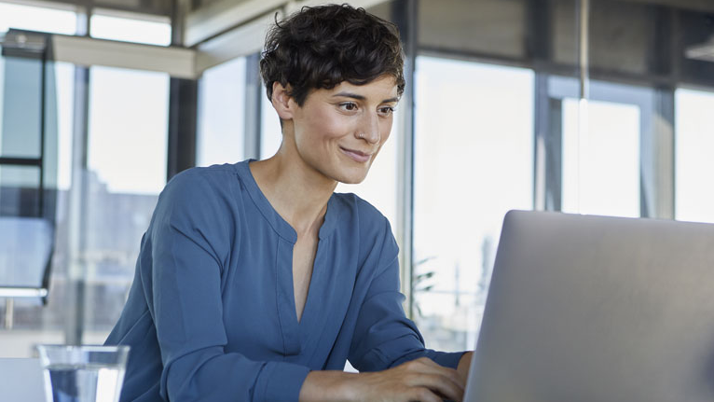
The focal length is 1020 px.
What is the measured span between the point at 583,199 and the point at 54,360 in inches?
107

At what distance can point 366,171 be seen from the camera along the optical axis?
1.58 m

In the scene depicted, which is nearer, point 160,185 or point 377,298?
point 377,298

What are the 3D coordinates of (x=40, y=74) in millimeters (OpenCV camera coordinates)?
(-1411, -565, 4535)

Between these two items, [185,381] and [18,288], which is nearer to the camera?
[185,381]

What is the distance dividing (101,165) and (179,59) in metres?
0.67

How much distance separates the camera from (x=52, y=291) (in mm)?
4660

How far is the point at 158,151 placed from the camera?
4.96 m

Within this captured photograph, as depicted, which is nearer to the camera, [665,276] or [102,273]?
[665,276]

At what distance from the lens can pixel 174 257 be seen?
4.30 ft

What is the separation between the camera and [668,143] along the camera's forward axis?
3.09m

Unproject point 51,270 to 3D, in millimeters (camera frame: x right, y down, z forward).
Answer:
(-1393, 319, 4637)

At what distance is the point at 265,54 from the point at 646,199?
184cm

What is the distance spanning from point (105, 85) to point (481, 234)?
2090 millimetres

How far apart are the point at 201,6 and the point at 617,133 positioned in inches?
102

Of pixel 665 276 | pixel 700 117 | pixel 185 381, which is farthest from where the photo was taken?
pixel 700 117

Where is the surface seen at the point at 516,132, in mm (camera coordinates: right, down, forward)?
(557, -237, 3554)

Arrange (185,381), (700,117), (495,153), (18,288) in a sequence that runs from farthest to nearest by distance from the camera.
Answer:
(18,288) > (495,153) > (700,117) > (185,381)

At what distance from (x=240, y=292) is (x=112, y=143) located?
11.7ft

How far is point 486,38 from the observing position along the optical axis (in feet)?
12.1

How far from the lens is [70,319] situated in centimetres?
468

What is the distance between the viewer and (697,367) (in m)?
1.06

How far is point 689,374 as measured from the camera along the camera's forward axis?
106 centimetres
